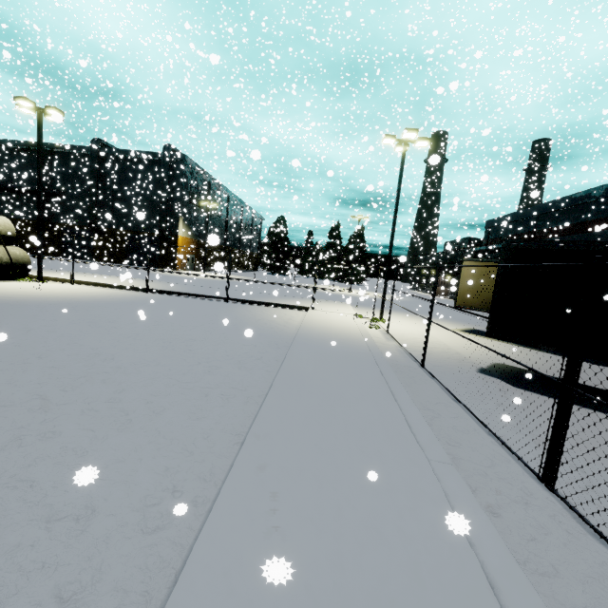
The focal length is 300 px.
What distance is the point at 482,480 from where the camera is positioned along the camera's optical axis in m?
4.09

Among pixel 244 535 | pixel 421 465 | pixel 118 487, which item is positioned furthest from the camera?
pixel 421 465

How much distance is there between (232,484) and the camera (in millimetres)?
3322

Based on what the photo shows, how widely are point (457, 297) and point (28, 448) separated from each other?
18.3 meters

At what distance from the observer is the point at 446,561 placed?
268cm

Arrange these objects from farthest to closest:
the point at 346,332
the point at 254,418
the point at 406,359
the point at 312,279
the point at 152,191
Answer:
the point at 312,279
the point at 152,191
the point at 346,332
the point at 406,359
the point at 254,418

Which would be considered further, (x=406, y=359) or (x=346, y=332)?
(x=346, y=332)

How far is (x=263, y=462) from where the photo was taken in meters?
3.77

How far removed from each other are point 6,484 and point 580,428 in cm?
944

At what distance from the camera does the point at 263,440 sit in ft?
13.9

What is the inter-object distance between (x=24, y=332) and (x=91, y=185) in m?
42.5

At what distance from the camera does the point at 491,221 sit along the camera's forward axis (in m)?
38.4

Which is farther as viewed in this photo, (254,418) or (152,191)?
(152,191)

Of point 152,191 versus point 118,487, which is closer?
point 118,487

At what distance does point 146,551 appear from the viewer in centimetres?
264

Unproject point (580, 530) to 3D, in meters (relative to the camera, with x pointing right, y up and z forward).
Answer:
(3.10, -2.54, 3.41)

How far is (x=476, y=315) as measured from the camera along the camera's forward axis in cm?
2656

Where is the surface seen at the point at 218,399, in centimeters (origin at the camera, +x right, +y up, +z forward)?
(-159, -177, 564)

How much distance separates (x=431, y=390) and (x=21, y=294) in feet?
57.8

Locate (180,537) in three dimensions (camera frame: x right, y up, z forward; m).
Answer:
(-1.15, -2.15, 2.81)

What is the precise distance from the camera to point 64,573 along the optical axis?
2.39 meters

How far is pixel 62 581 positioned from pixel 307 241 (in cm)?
7205

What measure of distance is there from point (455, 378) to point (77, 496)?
8366 mm
